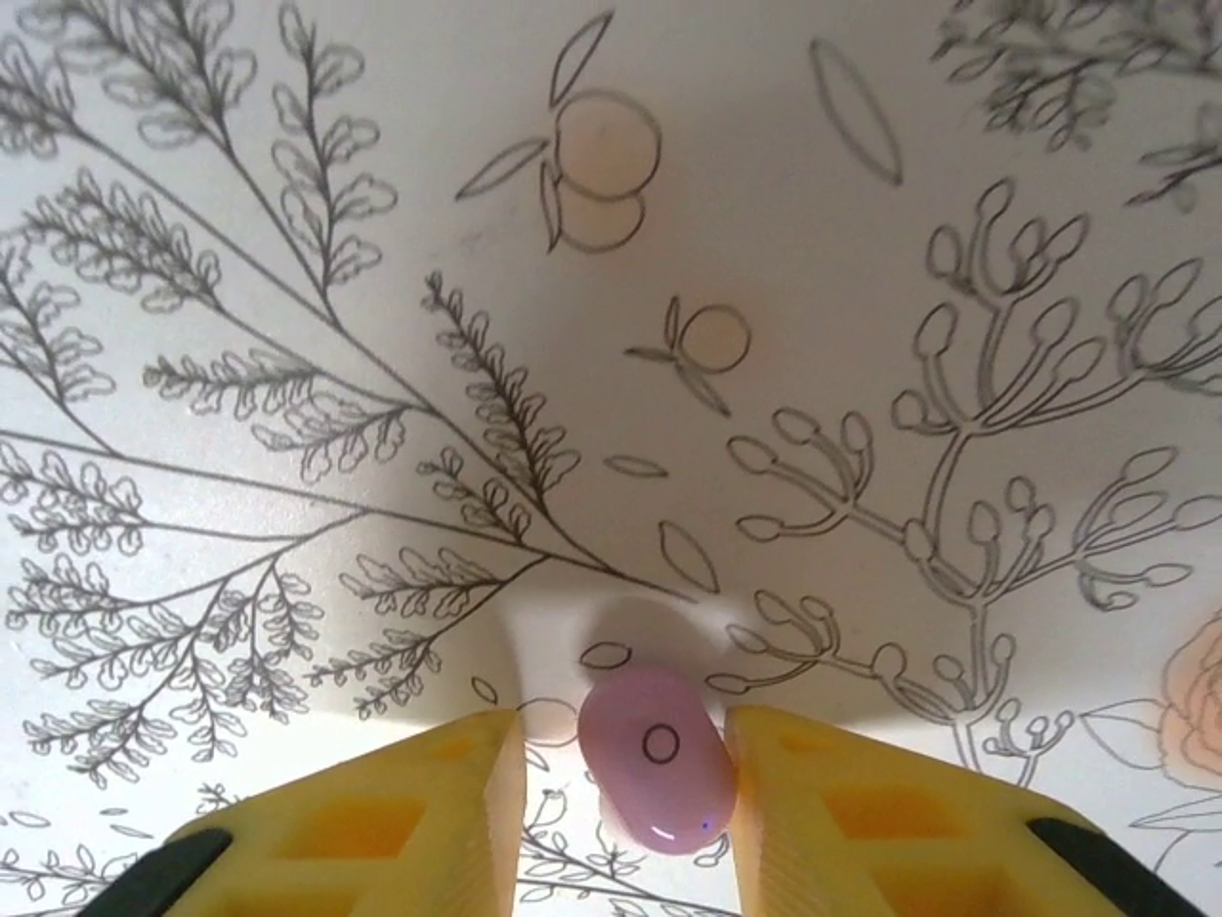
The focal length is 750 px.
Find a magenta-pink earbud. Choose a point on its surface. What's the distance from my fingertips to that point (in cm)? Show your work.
Where the fingertips would meet: pixel (626, 742), depth ≈ 9.3 cm
Magenta-pink earbud: pixel (655, 755), depth ≈ 8.9 cm
Ahead = object depth − fingertip depth = 8.9 − 9.3 = -0.4 cm
Right of the fingertips ≈ 0.4 cm
Down from the fingertips ≈ 0.0 cm
Straight-line distance = √(ahead² + right² + down²) = √((-0.4)² + 0.4² + 0.0²) = 0.6 cm
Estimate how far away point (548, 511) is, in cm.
8.2
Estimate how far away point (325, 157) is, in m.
0.066
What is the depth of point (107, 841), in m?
0.108
